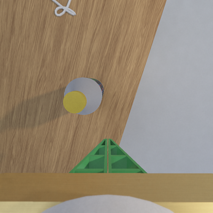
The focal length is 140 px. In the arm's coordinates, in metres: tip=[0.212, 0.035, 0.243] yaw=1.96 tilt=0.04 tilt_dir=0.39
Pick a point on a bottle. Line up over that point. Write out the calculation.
Bottle: at (79, 99)
Spot straight below the gripper: (107, 105)
Offset right in the image ≈ -0.038 m
Offset up in the image ≈ 0.050 m
Image right, in the arm's axes = (cos(yaw), sin(yaw)) = (cos(1.96), sin(1.96)) = (-0.379, 0.925)
Image up, in the arm's axes = (-sin(yaw), cos(yaw)) = (-0.925, -0.379)
Move = offset right · image right + offset up · image up = -0.038 · (-0.379, 0.925) + 0.050 · (-0.925, -0.379) = (-0.032, -0.054) m
New position = tip + move = (0.212, 0.035) + (-0.032, -0.054) = (0.180, -0.019) m
Distance to move = √((-0.032)² + (-0.054)²) = 0.063 m
Already lined up (within 0.02 m)? 0.063 ≥ 0.02, so no
